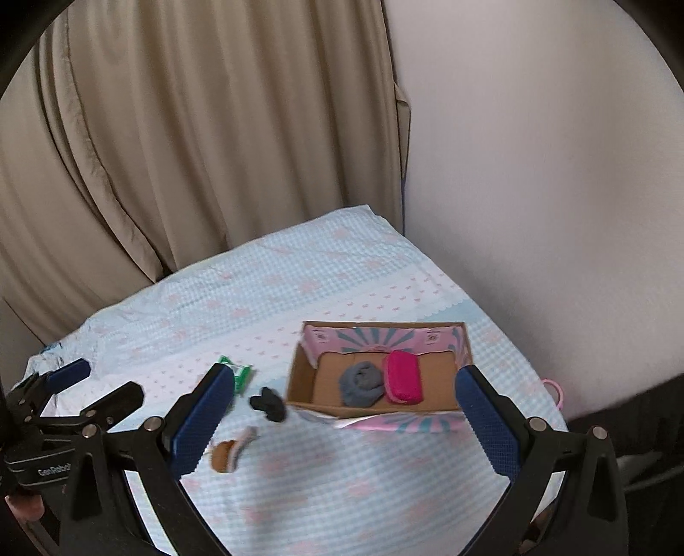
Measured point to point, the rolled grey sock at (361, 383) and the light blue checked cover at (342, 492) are 20 centimeters apart.
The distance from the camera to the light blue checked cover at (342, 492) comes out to 35 centimeters.
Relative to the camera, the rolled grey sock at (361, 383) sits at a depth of 44 centimeters.
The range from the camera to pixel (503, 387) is 43 centimeters.
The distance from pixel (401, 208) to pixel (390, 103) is 44 centimeters.
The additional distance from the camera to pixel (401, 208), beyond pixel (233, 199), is 18 centimeters.
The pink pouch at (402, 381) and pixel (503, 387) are 22 centimeters apart.
